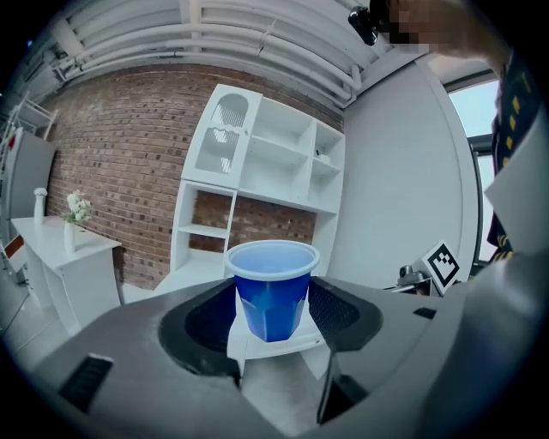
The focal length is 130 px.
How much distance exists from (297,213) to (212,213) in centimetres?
71.0

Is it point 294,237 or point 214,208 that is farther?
point 294,237

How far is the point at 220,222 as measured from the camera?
3.090 ft

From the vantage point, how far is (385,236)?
0.795 meters

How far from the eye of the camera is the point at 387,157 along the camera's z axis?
2.692 feet

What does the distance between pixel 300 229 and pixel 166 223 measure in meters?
1.110

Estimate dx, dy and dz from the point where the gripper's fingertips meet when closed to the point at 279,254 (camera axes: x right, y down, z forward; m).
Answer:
(-0.003, -0.017, 0.016)

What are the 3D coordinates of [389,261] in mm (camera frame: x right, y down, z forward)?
(836, 323, 730)

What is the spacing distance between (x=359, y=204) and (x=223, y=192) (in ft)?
3.706

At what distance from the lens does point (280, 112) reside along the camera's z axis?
777 millimetres

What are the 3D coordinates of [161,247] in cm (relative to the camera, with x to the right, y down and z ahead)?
(-86.2, 23.0, 80.1)

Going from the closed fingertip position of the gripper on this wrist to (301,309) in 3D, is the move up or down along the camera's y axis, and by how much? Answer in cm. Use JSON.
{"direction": "down", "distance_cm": 3.3}

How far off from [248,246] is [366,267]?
3.808 ft

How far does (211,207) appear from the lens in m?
0.912

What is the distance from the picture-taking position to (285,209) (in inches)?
43.62

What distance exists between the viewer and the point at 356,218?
107.0 centimetres

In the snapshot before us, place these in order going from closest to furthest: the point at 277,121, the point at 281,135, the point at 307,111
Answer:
the point at 277,121 < the point at 281,135 < the point at 307,111

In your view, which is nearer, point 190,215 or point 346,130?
point 190,215

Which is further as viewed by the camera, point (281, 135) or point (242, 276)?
point (281, 135)

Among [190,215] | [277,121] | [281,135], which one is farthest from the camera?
[281,135]

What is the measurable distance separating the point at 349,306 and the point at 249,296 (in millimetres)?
76

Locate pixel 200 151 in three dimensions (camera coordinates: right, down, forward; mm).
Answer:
(-387, -350, 585)

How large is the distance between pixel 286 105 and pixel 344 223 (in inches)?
44.40

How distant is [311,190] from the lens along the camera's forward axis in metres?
1.070

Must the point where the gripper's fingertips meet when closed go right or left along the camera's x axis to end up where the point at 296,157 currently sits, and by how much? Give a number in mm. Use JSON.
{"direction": "right", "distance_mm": 146}

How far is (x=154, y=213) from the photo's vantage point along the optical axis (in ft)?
2.533

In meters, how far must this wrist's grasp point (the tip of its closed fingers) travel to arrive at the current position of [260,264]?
0.027
